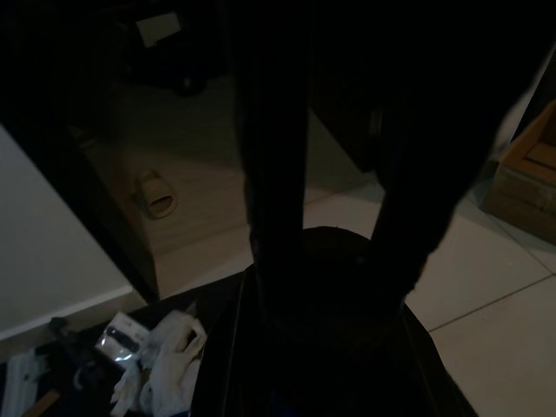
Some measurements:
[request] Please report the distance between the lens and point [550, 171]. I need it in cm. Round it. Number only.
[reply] 112
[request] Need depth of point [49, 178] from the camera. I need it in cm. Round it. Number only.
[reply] 62
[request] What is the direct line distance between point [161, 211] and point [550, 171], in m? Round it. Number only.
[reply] 1.27
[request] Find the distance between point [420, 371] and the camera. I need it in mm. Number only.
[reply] 63
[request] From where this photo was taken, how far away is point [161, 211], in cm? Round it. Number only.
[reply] 116
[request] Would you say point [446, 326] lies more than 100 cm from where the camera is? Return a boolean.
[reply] false
